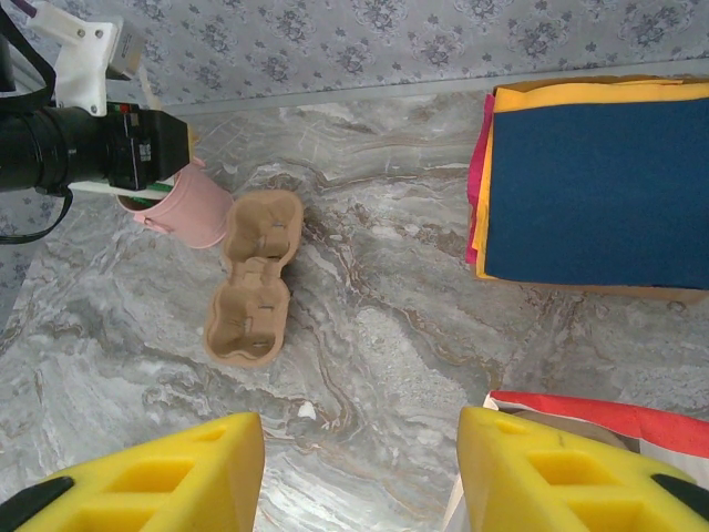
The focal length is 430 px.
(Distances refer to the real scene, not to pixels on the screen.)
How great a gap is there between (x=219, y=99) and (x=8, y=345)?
0.49 meters

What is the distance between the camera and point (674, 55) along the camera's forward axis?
48.9 cm

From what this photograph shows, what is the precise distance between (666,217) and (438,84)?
0.32 meters

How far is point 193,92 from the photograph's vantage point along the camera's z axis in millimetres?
695

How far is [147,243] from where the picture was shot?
2.050ft

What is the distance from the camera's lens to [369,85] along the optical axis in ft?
2.01

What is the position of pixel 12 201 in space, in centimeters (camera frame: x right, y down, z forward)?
(-56.3, -10.7, 70.3)

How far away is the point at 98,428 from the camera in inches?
21.42

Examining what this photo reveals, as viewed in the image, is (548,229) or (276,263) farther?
(276,263)

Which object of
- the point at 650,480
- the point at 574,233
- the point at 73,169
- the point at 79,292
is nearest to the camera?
the point at 650,480

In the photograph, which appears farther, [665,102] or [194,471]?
[665,102]

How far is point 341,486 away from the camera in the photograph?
43.3 centimetres

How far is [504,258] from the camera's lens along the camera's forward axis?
392 millimetres

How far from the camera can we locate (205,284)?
569mm

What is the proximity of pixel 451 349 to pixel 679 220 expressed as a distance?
23.5 centimetres

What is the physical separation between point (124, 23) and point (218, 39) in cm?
27.2

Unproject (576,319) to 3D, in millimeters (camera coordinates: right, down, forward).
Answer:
(215, 52, 419)

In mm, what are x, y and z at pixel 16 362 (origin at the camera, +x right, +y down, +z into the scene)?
(-496, 141, 625)

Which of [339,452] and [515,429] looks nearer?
[515,429]

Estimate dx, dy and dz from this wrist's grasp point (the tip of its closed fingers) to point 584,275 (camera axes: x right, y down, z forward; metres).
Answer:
(0.194, -0.028, 0.274)

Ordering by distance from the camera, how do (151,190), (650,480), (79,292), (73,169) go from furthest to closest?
(79,292), (151,190), (73,169), (650,480)

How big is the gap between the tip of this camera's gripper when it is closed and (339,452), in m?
0.39

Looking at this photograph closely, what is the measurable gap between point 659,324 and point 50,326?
76.6cm

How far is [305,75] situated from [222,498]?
2.078 feet

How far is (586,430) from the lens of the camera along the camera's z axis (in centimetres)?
16.5

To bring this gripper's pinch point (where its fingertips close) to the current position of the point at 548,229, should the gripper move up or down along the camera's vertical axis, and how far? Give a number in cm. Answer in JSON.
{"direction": "up", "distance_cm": 6.9}

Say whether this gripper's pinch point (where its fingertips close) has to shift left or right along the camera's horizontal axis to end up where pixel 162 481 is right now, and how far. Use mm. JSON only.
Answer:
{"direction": "left", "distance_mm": 34}
